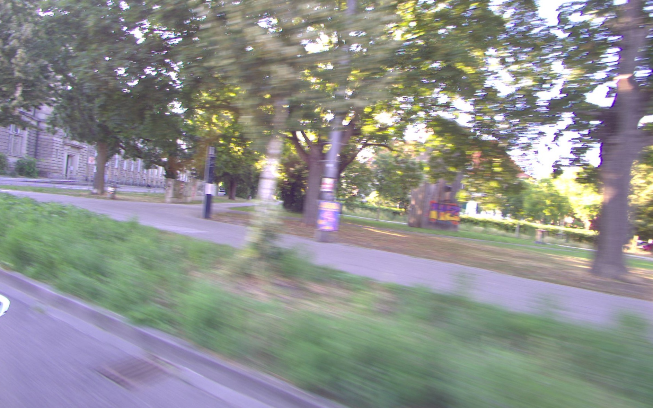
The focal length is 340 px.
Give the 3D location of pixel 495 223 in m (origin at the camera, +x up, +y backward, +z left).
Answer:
(-2.25, -41.12, -20.47)

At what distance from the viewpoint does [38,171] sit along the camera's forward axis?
41717mm

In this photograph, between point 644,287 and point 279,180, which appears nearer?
point 644,287

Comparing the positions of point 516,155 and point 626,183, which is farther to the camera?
point 516,155

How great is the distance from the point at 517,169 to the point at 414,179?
7.40 m

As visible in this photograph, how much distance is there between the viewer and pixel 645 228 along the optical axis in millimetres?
27451

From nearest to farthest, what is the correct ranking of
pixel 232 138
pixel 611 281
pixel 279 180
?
pixel 611 281, pixel 232 138, pixel 279 180

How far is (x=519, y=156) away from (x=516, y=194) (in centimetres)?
187

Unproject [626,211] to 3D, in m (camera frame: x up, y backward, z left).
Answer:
(-0.19, -8.45, -7.50)

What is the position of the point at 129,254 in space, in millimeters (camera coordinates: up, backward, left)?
(-788, -5587, 3220)

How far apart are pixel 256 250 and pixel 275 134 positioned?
1.74 m

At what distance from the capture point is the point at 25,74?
12193mm

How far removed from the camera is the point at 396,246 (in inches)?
477

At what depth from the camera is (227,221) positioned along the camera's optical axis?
45.7 ft

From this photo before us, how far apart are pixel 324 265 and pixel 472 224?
39265mm

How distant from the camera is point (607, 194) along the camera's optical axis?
8591 mm

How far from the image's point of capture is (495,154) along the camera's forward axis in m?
14.4

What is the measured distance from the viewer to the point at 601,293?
7298 mm

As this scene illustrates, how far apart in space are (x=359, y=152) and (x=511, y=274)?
16.2 meters

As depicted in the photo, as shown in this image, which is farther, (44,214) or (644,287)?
(44,214)

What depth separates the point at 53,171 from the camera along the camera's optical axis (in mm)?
42680

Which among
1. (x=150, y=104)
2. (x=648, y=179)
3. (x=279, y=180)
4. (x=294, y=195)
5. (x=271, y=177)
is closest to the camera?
(x=271, y=177)

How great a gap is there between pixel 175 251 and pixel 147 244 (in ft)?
2.01
